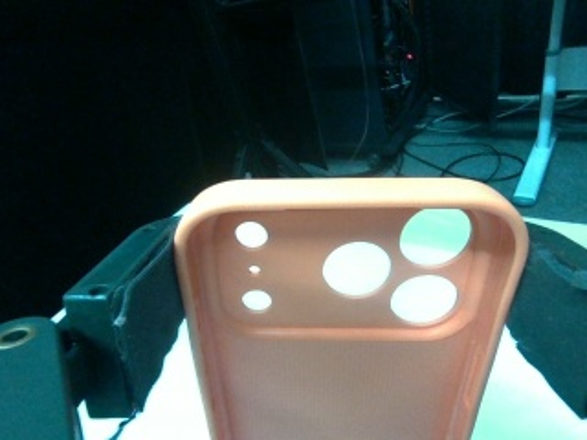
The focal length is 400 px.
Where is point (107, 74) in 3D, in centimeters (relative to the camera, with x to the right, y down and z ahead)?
(-53.3, -41.8, 114.4)

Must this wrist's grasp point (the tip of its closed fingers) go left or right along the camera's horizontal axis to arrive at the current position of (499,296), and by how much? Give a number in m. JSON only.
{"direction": "right", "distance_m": 0.034}

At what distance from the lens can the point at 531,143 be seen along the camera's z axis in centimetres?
161.4

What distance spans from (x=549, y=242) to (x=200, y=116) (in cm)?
150.1

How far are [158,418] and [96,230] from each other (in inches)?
38.56

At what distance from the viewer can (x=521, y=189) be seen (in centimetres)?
135.8

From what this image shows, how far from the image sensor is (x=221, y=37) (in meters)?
1.357

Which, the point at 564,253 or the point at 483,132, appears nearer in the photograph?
the point at 564,253

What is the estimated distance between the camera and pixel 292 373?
10.6 cm

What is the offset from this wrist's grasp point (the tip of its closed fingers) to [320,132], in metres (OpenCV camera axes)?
(0.092, -0.342, 1.421)

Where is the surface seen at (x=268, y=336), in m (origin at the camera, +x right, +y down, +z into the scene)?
(-0.006, 0.029, 0.099)

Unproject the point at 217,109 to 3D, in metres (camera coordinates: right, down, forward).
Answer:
(-0.292, -0.427, 1.535)

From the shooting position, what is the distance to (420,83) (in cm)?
190.1

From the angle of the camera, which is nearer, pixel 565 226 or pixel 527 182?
pixel 565 226

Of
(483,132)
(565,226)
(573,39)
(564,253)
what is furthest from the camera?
(483,132)

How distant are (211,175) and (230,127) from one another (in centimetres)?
20.9

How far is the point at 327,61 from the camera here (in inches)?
56.45

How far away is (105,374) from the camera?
69mm

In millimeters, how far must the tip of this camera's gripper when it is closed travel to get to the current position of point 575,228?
405

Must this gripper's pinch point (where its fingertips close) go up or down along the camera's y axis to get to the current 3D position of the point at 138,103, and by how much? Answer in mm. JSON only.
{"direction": "up", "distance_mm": 369}

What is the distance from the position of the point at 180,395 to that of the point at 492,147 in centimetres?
168.4

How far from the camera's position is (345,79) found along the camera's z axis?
1477mm

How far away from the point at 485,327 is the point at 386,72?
5.963 feet

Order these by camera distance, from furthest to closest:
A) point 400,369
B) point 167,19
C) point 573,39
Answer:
point 573,39, point 167,19, point 400,369

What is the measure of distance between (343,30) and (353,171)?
1.990 ft

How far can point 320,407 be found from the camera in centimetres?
11.3

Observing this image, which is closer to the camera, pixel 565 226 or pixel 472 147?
pixel 565 226
